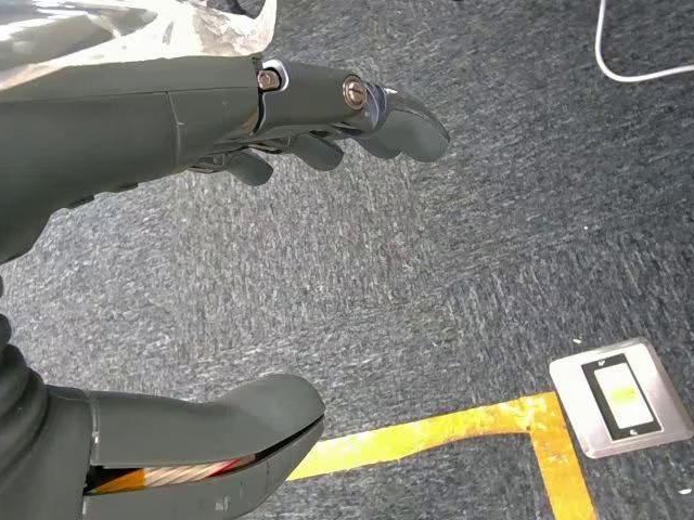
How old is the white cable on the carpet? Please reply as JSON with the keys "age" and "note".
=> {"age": null, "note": "The cable's age can't be told from a photo."}
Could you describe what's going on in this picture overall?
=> A dark grey robotic hand reaches in from the left over a mottled grey carpet. Yellow tape is stuck on the floor, and next to it is a silvery square plate with a black-framed panel in the middle. A white cable curves across the carpet in the upper right corner.
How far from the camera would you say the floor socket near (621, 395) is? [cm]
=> 55.9cm
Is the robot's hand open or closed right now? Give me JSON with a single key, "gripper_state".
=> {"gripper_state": "open"}
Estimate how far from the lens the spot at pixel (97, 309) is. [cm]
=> 84.6cm
